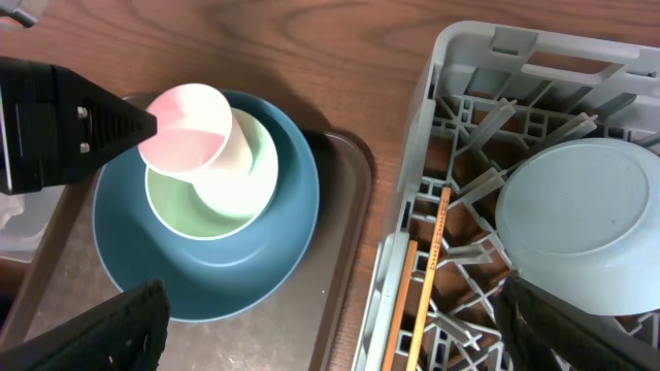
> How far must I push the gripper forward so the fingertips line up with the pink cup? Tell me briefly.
18.2 cm forward.
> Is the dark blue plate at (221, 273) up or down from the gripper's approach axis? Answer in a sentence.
Move the gripper down.
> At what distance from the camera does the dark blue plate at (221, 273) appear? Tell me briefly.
Looks like 31.2 cm.
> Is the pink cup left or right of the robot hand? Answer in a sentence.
It's left for the pink cup.
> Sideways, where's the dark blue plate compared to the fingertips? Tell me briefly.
About 10.0 cm to the left, I think.
